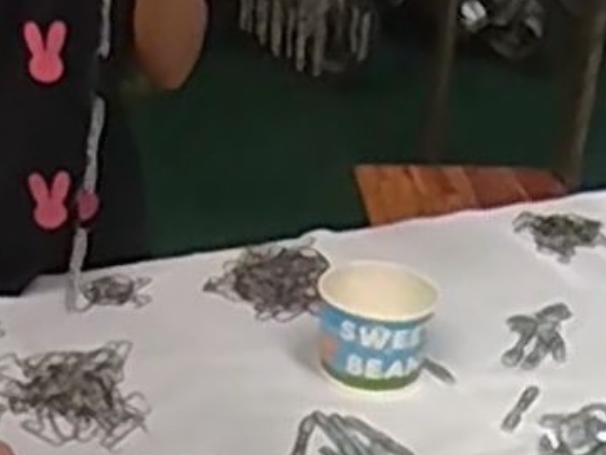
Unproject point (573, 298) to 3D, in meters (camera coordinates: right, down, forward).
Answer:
(0.246, 0.065, 1.159)

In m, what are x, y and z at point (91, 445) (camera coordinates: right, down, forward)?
(-0.153, 0.158, 0.886)

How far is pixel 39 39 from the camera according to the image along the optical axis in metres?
1.013

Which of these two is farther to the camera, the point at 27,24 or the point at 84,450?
the point at 27,24

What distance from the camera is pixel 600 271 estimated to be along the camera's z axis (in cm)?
121.9

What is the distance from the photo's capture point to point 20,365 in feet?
3.199

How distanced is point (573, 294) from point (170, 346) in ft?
1.266

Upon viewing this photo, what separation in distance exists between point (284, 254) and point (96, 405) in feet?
0.974

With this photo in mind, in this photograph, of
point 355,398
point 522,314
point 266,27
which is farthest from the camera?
point 266,27

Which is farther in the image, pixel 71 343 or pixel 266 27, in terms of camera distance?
pixel 266 27

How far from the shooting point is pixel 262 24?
2000 mm

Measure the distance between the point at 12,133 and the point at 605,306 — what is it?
55.0 cm

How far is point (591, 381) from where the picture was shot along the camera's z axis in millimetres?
1019

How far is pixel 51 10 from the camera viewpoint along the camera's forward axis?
1025mm

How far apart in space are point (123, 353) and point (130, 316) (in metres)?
0.067

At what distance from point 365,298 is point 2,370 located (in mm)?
295

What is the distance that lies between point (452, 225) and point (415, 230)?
39mm

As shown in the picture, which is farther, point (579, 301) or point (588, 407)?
point (579, 301)

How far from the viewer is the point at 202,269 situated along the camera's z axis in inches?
45.09

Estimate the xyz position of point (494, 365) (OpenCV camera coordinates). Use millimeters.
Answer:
(156, 113, 1032)

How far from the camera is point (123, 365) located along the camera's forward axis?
0.989m

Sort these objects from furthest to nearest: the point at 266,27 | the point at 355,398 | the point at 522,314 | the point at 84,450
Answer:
the point at 266,27
the point at 522,314
the point at 355,398
the point at 84,450

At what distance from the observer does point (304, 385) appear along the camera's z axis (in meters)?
0.982
